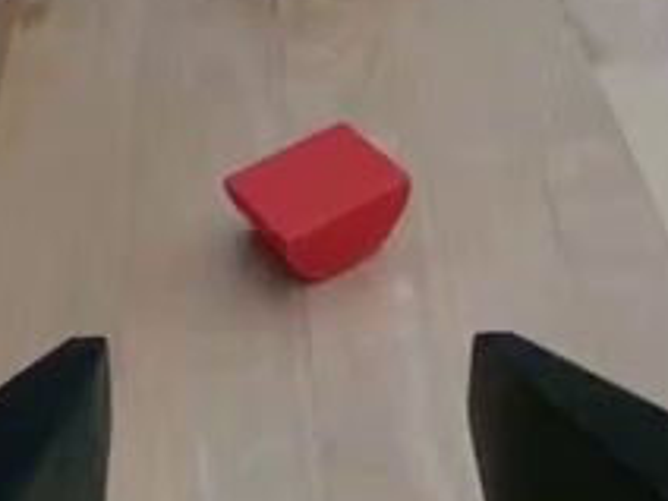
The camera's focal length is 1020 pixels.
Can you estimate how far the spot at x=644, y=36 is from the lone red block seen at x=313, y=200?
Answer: 140 millimeters
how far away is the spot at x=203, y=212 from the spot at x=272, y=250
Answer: 25 millimeters
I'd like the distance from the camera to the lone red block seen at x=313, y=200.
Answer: 256 millimeters
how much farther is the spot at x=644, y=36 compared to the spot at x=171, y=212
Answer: 52 millimeters
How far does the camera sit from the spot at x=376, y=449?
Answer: 230 millimeters
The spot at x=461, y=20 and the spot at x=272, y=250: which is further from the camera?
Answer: The spot at x=461, y=20
